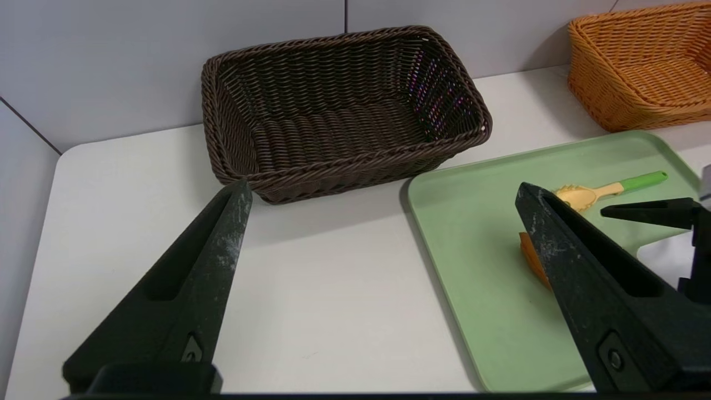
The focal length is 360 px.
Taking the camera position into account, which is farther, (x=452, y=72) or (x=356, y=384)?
(x=452, y=72)

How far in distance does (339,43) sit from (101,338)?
43.9cm

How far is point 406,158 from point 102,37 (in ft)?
1.15

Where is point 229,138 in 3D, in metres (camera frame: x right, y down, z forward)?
(-0.138, -0.071, 0.392)

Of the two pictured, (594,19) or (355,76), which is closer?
(355,76)

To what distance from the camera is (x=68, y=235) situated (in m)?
0.41

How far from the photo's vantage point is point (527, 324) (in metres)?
0.37

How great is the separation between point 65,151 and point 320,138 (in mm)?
345

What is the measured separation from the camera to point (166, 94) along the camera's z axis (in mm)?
459

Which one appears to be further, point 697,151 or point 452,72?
point 697,151

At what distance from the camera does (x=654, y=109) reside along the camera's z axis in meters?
0.43

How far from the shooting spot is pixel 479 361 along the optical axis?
346mm

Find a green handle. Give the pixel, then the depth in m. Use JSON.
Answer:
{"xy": [645, 180], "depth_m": 0.453}

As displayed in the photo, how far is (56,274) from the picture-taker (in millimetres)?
388

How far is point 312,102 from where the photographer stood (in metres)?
0.49

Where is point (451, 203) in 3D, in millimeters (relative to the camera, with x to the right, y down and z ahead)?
(120, 1, 443)

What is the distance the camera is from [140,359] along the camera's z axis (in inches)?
2.42

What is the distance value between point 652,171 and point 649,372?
1.760 ft
